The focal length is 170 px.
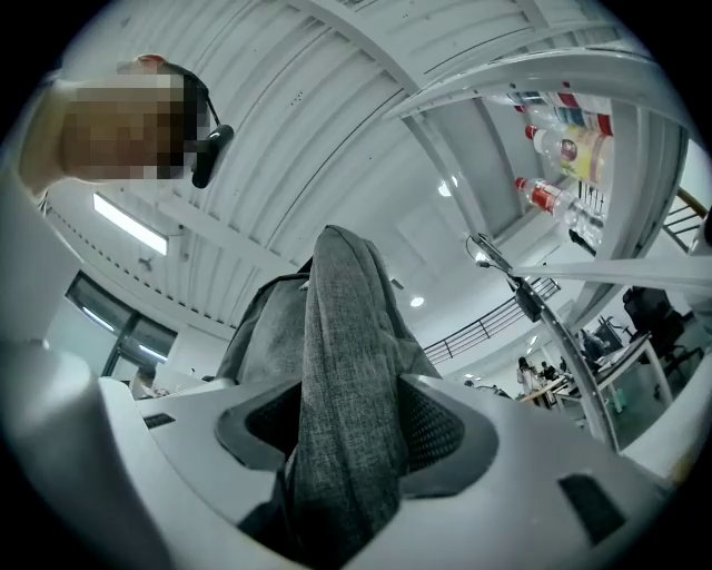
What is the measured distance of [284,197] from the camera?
1366mm

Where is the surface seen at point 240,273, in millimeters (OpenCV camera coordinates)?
(-1433, -159, 1886)

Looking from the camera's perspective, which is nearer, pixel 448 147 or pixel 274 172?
pixel 448 147

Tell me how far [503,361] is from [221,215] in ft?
21.31

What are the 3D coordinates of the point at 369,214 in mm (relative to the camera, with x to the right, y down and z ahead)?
(152, -707, 1582)

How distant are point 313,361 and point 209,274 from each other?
255.7 centimetres

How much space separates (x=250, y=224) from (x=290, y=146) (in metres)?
0.83

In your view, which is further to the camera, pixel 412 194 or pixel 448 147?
pixel 412 194

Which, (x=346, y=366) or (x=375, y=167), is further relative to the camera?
(x=375, y=167)

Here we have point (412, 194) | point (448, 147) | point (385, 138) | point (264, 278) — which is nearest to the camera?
point (448, 147)

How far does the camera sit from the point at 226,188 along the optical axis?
1217 mm

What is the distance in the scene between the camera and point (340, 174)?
1298mm

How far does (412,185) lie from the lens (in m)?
1.43

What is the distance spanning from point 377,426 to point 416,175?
70.98 inches

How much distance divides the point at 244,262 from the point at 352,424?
218.9cm

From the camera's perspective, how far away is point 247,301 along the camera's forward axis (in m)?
2.21

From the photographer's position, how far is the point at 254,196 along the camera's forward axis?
51.86 inches

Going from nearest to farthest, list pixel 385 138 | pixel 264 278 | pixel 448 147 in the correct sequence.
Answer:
pixel 448 147 → pixel 385 138 → pixel 264 278

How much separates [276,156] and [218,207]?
77.9 centimetres

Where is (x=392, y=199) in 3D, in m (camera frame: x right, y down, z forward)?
(0.364, -0.833, 1.504)

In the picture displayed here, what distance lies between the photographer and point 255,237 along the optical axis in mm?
1580

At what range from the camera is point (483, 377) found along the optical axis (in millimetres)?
3882

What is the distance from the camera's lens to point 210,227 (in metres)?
1.36
